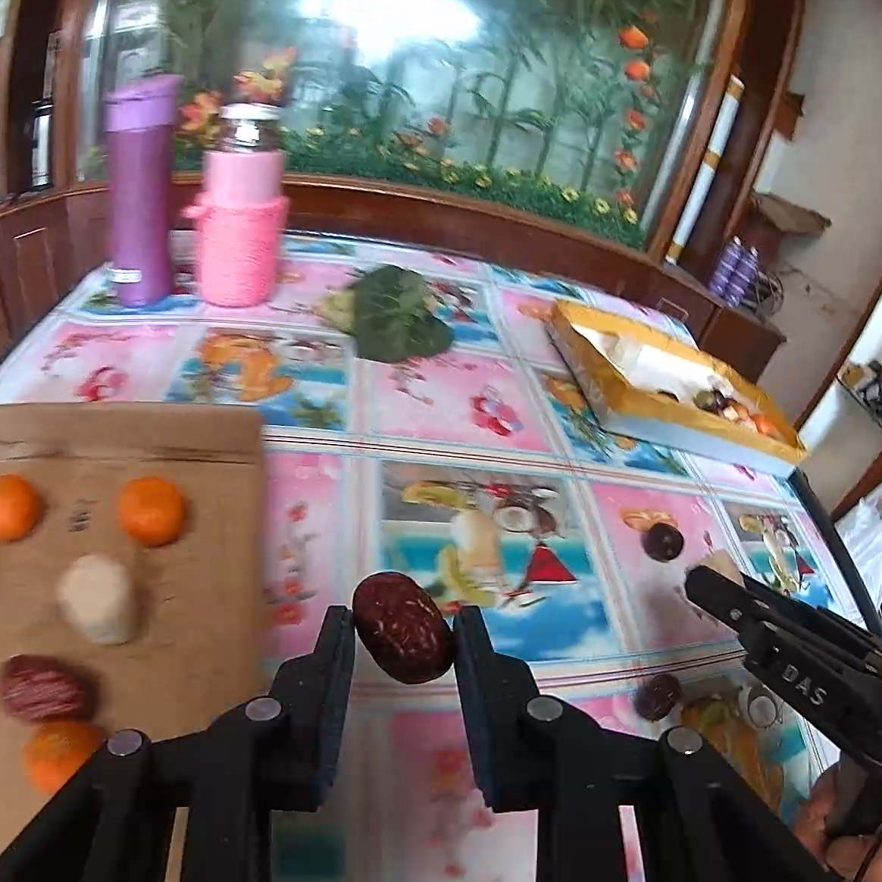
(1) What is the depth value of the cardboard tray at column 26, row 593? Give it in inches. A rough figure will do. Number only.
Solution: 6
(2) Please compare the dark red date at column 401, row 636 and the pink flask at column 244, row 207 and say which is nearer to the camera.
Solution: dark red date
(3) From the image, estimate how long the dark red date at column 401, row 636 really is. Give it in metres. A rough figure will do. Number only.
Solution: 0.03
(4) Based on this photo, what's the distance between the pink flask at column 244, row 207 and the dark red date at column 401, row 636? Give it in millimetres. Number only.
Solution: 357
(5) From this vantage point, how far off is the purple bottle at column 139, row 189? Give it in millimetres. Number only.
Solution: 285
